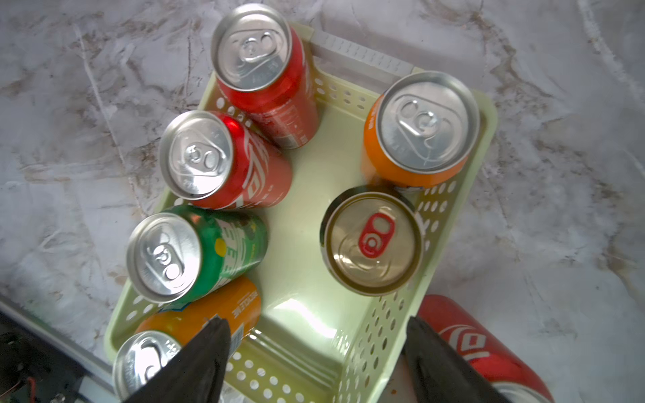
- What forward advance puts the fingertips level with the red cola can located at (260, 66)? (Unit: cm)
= 10.2
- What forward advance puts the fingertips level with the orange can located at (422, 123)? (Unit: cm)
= 6.8
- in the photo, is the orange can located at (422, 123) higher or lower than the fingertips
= higher
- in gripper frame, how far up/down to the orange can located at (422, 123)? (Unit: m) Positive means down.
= -0.067
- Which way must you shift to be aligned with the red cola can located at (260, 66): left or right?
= left
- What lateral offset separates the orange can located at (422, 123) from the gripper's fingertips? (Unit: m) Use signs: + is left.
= -0.057
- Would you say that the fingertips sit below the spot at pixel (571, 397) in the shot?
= no
